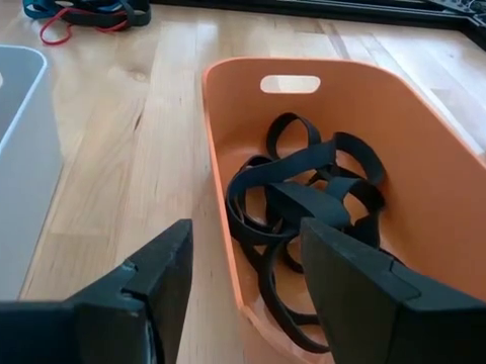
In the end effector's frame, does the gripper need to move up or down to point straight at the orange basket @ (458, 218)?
Go down.
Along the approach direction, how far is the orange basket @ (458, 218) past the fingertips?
Still 2.8 in.
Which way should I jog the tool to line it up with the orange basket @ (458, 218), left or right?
Right!
